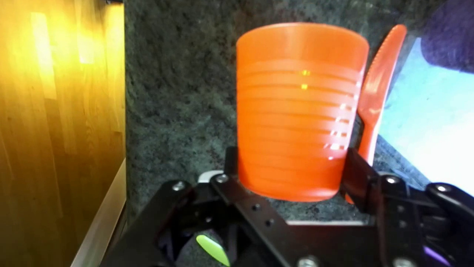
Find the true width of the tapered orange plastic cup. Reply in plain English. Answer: My estimate is 2.5 inches.
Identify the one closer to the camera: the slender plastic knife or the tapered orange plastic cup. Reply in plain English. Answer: The tapered orange plastic cup.
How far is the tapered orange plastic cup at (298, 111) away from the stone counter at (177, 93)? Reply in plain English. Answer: Just about 4.6 inches.
